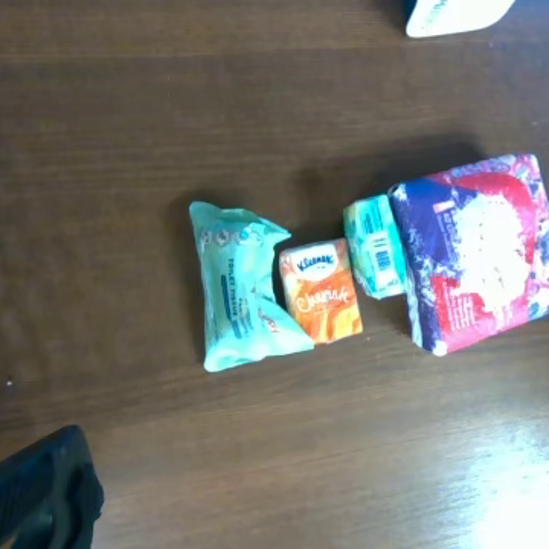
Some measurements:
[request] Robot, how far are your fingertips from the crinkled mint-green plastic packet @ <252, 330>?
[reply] 10.5 inches
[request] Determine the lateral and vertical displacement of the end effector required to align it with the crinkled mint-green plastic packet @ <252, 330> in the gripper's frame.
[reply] left 2.5 inches, down 4.7 inches
